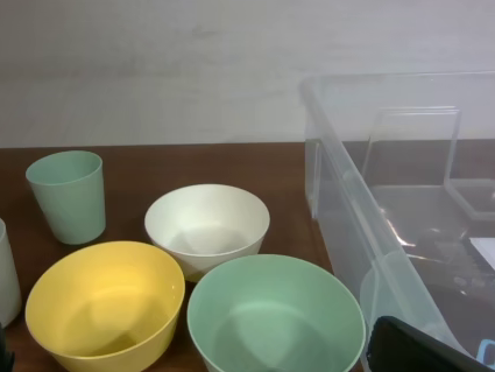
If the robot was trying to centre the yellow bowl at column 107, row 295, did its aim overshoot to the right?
Yes
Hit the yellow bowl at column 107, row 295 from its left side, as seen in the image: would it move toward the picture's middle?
Yes
